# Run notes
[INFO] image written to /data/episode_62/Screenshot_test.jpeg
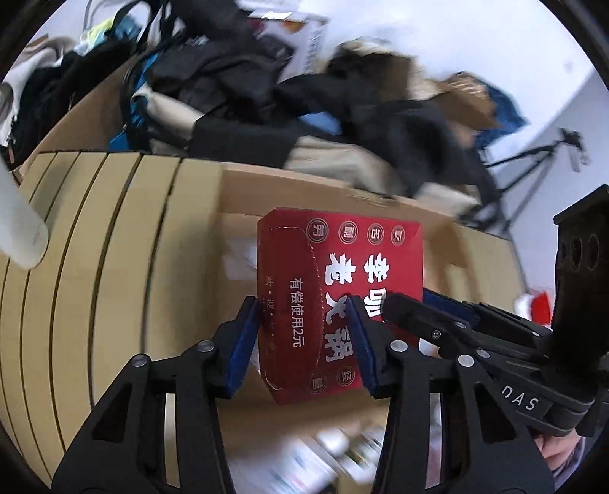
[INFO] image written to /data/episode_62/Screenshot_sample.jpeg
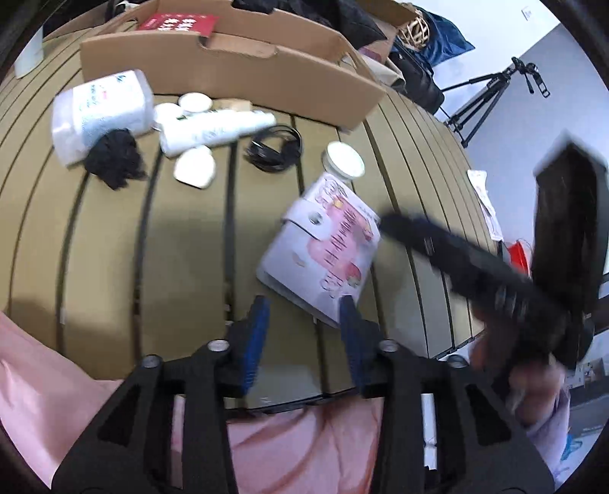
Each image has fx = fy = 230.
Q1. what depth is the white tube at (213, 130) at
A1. Somewhere near 0.153 m.

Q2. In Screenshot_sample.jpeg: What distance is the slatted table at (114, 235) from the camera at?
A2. Estimated at 0.115 m.

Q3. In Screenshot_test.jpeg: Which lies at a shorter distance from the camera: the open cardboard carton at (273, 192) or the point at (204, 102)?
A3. The open cardboard carton at (273, 192), by the look of it.

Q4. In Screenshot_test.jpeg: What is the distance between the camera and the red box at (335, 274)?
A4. Approximately 0.115 m.

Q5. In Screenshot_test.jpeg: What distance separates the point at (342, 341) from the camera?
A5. That's 0.113 m.

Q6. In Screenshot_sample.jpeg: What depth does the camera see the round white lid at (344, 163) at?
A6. The camera is 0.208 m from the round white lid at (344, 163).

